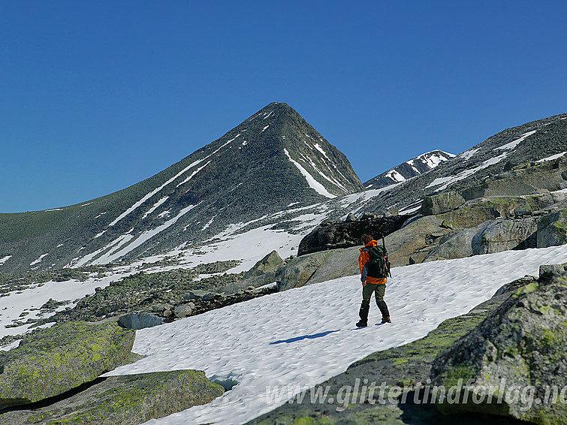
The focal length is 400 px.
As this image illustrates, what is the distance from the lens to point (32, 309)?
31.6m

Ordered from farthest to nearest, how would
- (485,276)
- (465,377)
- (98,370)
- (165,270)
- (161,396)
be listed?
(165,270)
(485,276)
(98,370)
(161,396)
(465,377)

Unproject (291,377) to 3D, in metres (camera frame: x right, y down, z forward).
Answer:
(0.14, 2.90, 6.99)

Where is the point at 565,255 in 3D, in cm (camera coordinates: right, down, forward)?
(902, 139, 1304)

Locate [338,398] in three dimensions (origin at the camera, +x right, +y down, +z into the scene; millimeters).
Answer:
(663, 2257, 4844)

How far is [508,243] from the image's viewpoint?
53.4 feet

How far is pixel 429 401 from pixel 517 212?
53.4 feet

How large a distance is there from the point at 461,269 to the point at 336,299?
453 cm

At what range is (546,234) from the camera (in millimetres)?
15069

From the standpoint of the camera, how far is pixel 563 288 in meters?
4.08

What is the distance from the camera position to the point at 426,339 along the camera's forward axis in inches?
266

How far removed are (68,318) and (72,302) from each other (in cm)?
602

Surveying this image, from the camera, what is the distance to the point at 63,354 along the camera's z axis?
8461 mm

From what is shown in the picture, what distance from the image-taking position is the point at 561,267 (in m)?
10.1

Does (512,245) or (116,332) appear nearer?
(116,332)

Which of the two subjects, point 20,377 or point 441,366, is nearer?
point 441,366

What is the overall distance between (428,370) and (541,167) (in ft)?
84.9

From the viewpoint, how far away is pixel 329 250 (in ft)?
73.6

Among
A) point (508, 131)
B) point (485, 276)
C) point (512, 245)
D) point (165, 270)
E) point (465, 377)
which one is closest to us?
point (465, 377)

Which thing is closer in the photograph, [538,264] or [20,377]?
[20,377]

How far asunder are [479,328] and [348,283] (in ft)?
41.4

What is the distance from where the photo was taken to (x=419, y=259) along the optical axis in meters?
18.3

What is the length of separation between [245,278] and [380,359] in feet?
67.7
